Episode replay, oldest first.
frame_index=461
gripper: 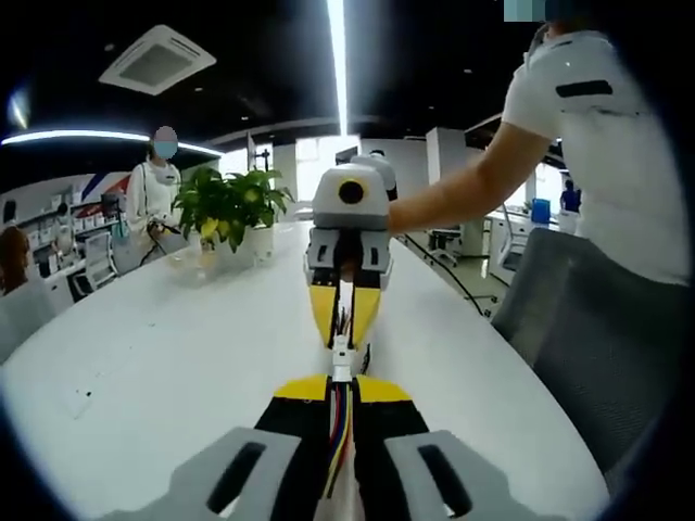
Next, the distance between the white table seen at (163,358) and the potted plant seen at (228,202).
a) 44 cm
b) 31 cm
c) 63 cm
a)
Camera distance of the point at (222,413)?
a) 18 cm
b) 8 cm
a)
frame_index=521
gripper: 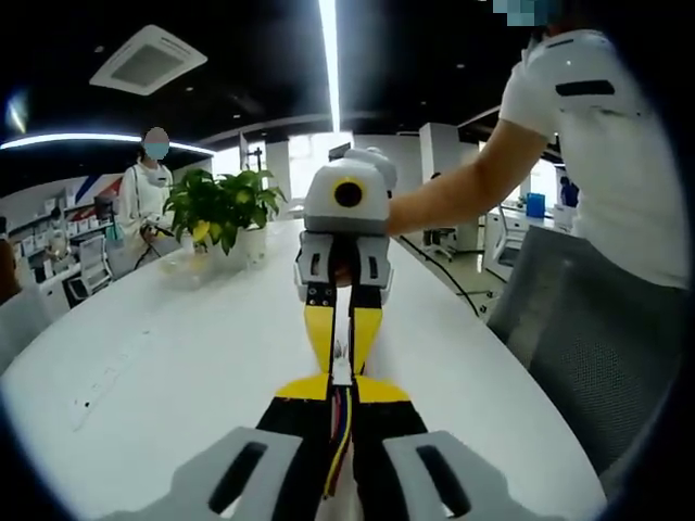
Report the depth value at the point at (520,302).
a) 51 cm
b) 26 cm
b)
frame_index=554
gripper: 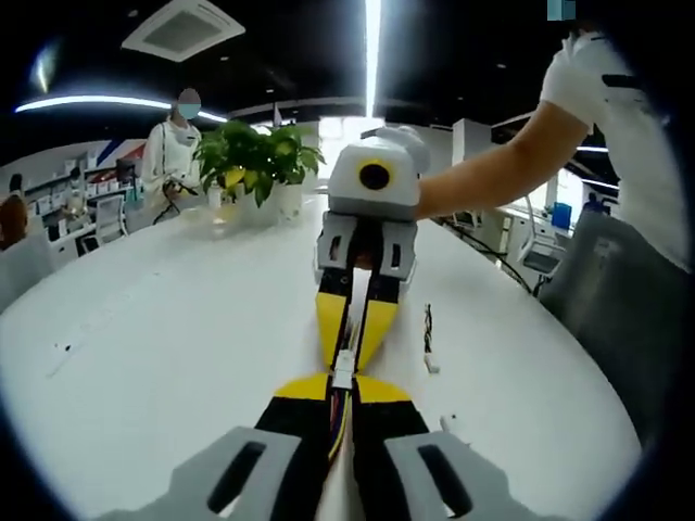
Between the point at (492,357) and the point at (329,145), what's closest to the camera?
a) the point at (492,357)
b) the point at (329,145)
a)
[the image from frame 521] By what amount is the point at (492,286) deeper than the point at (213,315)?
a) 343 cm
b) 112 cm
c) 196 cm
c)
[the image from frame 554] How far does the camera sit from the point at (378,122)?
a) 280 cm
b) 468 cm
b)
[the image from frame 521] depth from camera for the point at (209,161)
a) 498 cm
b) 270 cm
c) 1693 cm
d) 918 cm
a)
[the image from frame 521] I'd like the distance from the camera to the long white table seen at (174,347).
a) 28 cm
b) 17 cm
a)
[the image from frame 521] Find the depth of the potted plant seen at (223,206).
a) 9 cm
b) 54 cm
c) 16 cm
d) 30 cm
b)
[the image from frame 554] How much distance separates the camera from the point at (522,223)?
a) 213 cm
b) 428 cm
a)
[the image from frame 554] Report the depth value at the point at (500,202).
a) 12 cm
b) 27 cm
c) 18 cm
b)
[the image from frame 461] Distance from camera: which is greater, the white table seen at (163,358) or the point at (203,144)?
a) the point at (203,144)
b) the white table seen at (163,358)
a)
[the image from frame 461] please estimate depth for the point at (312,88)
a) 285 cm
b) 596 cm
a)
